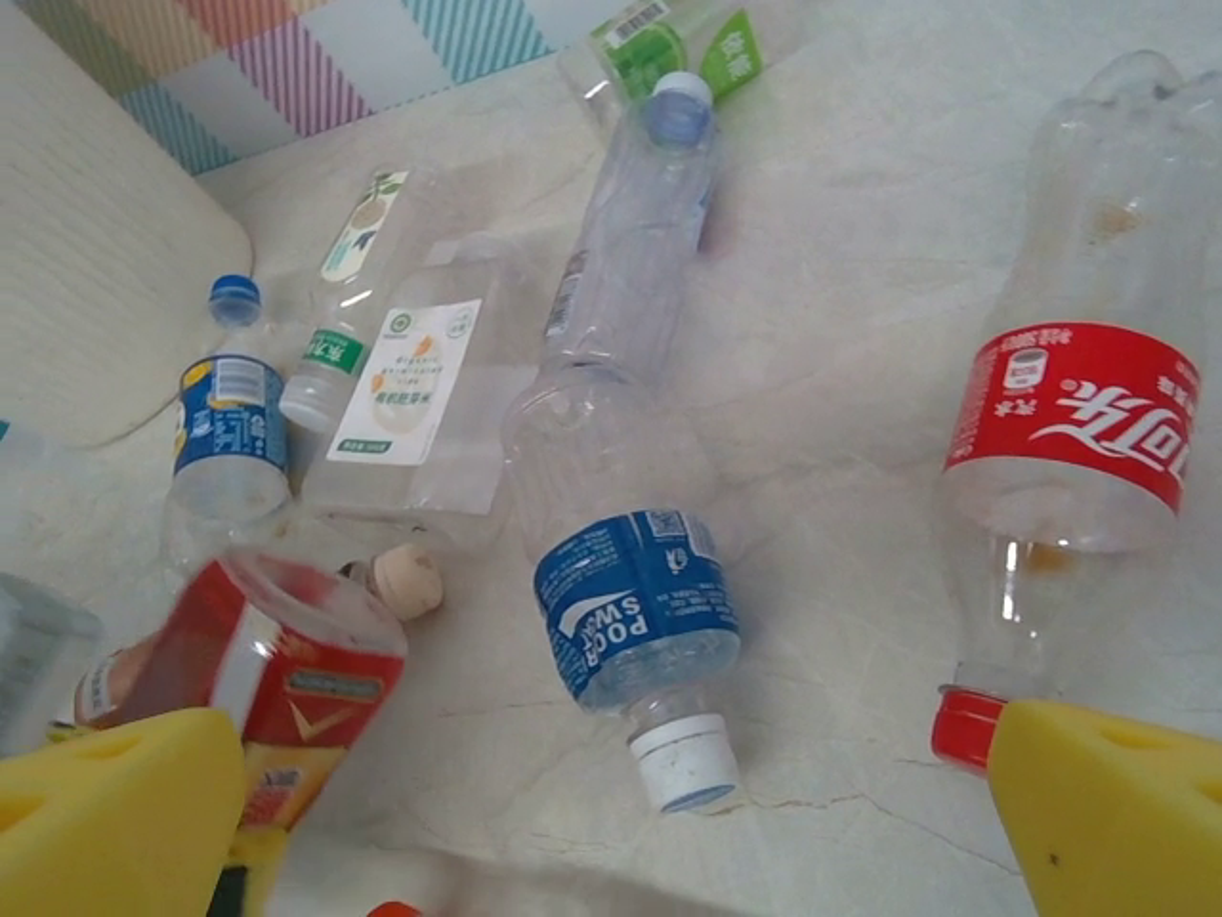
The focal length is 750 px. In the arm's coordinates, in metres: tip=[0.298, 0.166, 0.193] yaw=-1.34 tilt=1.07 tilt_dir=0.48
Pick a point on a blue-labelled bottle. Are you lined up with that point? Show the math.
Blue-labelled bottle: pixel (631, 602)
Where the gripper would land if it went straight down: (850, 852)
Offset right in the image ≈ -0.046 m
Offset up in the image ≈ 0.068 m
Image right, in the arm's axes = (cos(yaw), sin(yaw)) = (cos(-1.34), sin(-1.34)) = (0.229, -0.973)
Image up, in the arm's axes = (-sin(yaw), cos(yaw)) = (0.973, 0.229)
Move = offset right × image right + offset up × image up = -0.046 × (0.229, -0.973) + 0.068 × (0.973, 0.229) = (0.056, 0.060) m
Target = tip + move = (0.298, 0.166) + (0.056, 0.060) = (0.354, 0.226) m
Distance to move = √(0.056² + 0.060²) = 0.082 m
Lined up (within 0.02 m)? 0.082 ≥ 0.02, so no
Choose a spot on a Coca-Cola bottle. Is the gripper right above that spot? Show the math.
Coca-Cola bottle: pixel (1070, 440)
Where the gripper would land if it went straight down: (850, 852)
Offset right in the image ≈ 0.084 m
Offset up in the image ≈ 0.091 m
Image right, in the arm's axes = (cos(yaw), sin(yaw)) = (cos(-1.34), sin(-1.34)) = (0.229, -0.973)
Image up, in the arm's axes = (-sin(yaw), cos(yaw)) = (0.973, 0.229)
Move = offset right × image right + offset up × image up = 0.084 × (0.229, -0.973) + 0.091 × (0.973, 0.229) = (0.108, -0.061) m
Target = tip + move = (0.298, 0.166) + (0.108, -0.061) = (0.406, 0.105) m
Distance to move = √(0.108² + (-0.061)²) = 0.124 m
Lined up (within 0.02 m)? 0.124 ≥ 0.02, so no
